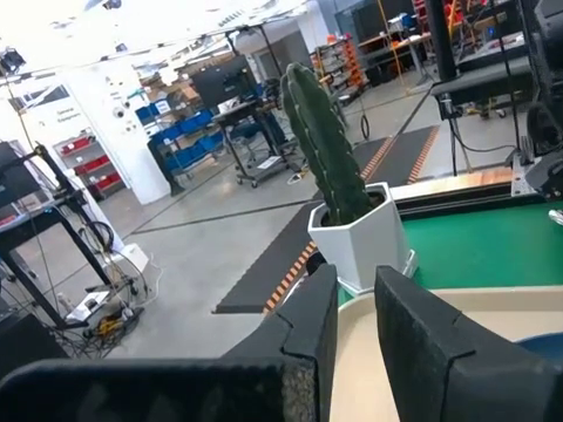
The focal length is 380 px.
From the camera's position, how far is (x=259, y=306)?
2779mm

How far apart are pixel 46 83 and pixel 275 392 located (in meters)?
7.184

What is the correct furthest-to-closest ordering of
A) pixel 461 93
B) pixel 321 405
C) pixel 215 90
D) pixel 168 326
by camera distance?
pixel 215 90
pixel 168 326
pixel 461 93
pixel 321 405

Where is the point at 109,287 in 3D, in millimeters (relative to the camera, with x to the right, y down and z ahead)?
(-1662, 751, 3871)

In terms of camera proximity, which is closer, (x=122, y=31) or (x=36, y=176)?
(x=36, y=176)

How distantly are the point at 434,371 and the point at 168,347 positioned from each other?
10.117 feet

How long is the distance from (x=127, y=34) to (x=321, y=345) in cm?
754.2

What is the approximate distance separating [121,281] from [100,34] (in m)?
4.470

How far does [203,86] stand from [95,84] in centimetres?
178.4

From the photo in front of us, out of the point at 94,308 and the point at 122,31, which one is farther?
the point at 122,31

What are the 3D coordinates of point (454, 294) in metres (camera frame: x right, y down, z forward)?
(0.276, 0.134, 0.578)

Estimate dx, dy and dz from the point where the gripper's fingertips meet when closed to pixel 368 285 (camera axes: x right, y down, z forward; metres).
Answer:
(0.143, 0.119, 0.591)

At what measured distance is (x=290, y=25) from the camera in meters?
7.025

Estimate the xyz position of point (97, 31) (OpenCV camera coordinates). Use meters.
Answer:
(-2.884, -2.852, 6.330)

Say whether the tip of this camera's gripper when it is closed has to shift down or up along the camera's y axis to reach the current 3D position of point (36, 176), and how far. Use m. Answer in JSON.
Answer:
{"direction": "up", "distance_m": 0.348}

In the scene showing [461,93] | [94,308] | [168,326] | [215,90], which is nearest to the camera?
[461,93]

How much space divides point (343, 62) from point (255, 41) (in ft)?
5.243

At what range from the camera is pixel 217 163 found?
743.2 centimetres

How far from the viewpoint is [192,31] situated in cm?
692.1

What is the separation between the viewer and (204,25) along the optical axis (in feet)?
22.744

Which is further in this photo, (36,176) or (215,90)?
(215,90)

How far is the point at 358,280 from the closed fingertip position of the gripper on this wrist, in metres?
0.610

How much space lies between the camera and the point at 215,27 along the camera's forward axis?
698.8 centimetres

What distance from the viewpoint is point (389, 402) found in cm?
47.0

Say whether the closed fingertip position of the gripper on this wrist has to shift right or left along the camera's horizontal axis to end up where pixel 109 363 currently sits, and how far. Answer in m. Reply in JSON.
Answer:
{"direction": "left", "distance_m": 0.038}

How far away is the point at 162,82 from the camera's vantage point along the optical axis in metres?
7.004

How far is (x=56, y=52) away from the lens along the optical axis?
19.845 feet
